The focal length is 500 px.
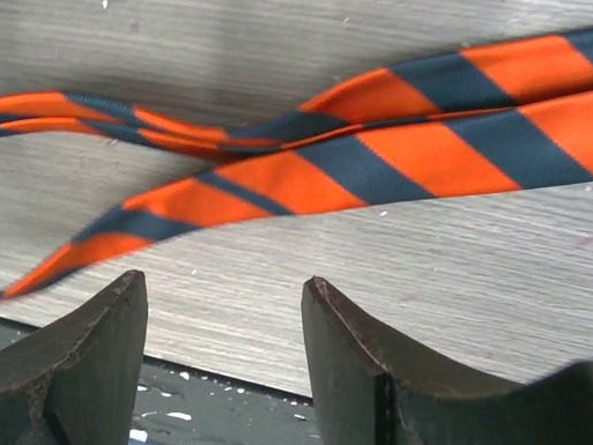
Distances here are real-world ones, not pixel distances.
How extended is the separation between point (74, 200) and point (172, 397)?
0.121 m

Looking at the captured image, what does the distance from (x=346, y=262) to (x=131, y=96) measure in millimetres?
120

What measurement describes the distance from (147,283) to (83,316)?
0.146m

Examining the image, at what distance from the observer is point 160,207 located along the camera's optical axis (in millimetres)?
217

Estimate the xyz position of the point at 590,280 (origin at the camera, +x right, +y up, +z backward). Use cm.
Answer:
(12.0, -2.4, -22.2)

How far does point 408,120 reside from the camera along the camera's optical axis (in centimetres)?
19.9

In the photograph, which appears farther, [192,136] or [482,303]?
[482,303]

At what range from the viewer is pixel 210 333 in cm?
25.2

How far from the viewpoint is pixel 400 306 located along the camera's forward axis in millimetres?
235

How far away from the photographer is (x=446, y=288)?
0.229 meters

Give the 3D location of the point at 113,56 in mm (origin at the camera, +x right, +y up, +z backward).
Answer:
(-77, 70, -203)

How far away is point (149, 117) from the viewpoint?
200mm

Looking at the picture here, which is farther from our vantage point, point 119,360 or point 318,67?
point 318,67

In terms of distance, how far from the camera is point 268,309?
0.243 m

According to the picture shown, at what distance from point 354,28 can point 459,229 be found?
93 millimetres

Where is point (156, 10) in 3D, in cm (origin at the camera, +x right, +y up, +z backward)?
(-5.6, 8.5, -19.5)

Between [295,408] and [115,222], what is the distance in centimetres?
13.5

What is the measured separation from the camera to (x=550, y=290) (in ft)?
0.737

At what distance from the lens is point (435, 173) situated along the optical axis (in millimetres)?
204

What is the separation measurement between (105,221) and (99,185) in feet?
0.057

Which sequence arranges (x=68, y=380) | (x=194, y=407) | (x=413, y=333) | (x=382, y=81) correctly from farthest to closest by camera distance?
(x=194, y=407)
(x=413, y=333)
(x=382, y=81)
(x=68, y=380)

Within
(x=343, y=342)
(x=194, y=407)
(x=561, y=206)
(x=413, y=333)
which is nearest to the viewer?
(x=343, y=342)

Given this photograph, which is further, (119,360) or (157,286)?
(157,286)
